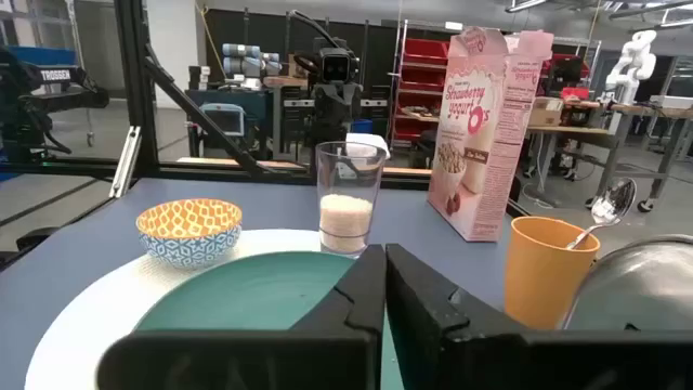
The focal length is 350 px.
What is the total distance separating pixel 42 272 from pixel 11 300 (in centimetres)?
4.9

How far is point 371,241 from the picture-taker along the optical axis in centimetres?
52.7

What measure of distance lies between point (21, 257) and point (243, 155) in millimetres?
390

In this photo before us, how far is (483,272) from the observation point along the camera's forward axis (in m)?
0.477

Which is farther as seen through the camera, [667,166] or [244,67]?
[667,166]

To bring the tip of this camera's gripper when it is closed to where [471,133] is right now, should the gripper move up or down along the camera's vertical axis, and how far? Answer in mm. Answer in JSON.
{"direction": "up", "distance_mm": 117}

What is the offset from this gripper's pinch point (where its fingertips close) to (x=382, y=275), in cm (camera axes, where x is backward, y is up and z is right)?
(2.9, 0.0, -0.2)

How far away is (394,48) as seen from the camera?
4.495 meters

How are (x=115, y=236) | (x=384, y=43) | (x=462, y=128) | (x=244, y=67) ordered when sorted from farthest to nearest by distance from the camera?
(x=384, y=43)
(x=244, y=67)
(x=462, y=128)
(x=115, y=236)

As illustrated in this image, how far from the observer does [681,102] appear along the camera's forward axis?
3.021 metres

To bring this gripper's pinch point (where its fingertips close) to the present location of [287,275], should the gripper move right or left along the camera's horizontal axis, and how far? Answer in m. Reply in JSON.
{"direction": "left", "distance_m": 0.077}

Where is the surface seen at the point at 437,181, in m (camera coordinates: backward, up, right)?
(-0.650, 0.027, 0.168)

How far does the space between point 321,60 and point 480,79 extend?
0.257 meters

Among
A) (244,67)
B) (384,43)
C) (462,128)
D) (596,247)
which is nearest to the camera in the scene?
(596,247)

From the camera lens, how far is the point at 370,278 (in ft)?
0.257

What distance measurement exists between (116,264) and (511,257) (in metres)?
0.452

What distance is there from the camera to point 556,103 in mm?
3001

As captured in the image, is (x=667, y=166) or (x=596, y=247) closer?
(x=596, y=247)

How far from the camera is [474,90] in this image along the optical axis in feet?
1.784

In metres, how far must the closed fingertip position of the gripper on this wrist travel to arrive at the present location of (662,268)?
0.133

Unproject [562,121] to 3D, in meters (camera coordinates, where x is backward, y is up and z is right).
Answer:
(-3.246, 0.696, 2.016)

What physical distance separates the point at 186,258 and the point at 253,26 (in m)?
4.844

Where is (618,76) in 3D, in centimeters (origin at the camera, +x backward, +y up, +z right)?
(-287.5, 99.8, 226.1)

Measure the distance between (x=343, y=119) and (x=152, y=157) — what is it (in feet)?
1.429

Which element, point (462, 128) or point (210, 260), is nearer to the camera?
point (210, 260)

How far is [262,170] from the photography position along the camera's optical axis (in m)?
0.739

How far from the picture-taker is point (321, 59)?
0.580 meters
